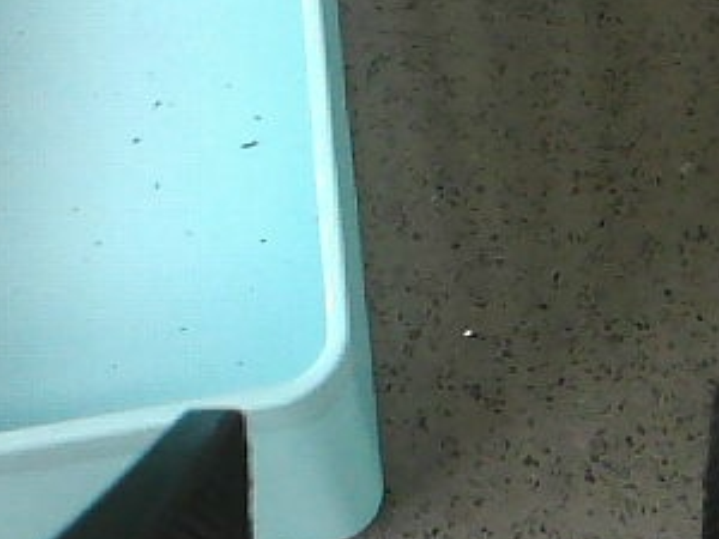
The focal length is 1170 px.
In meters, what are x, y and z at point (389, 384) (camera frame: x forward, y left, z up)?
(0.340, -0.009, -0.033)

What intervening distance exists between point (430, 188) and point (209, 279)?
0.07 meters

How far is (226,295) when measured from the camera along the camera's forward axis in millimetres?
364

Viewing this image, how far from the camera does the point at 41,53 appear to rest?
43.1 centimetres

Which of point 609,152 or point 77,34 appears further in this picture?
point 77,34

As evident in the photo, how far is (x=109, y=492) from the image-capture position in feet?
0.33

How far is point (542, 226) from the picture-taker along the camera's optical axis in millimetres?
358

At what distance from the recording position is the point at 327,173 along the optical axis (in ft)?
0.81

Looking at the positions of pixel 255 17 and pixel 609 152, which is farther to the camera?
pixel 255 17

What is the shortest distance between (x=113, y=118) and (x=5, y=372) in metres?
0.09

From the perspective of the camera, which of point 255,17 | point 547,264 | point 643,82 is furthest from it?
point 255,17

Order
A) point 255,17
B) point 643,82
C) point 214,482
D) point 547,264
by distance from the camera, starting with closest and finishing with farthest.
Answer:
1. point 214,482
2. point 547,264
3. point 643,82
4. point 255,17

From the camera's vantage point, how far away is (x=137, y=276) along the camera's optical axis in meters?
0.37

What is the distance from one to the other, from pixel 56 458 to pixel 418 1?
0.23 metres

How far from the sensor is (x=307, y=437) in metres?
0.24

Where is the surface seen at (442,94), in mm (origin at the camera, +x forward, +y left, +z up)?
(392, -27, 59)

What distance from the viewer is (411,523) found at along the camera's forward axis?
319 mm

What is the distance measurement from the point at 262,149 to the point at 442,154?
59 mm

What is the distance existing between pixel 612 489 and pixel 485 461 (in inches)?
1.38

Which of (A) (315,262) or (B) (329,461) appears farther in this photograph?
(A) (315,262)

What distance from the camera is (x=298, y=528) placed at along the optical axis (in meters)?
0.30

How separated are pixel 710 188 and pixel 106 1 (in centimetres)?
22.9

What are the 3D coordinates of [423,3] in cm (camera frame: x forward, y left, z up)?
(41.6, -2.2, 9.5)
